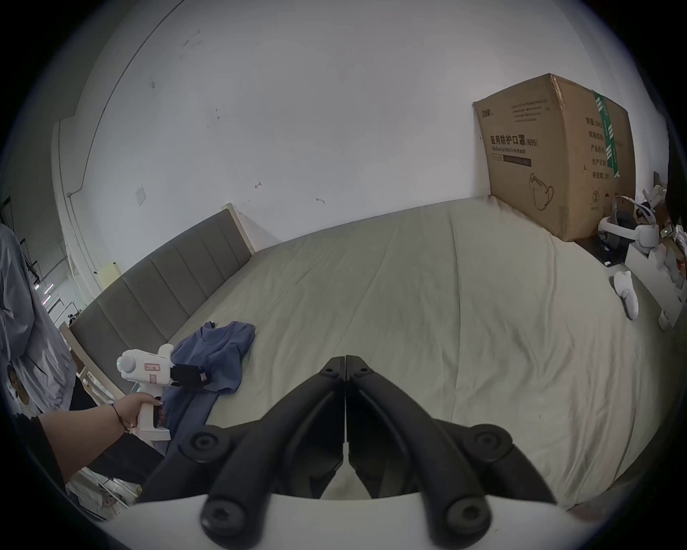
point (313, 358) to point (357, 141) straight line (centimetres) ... 97
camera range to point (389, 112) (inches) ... 30
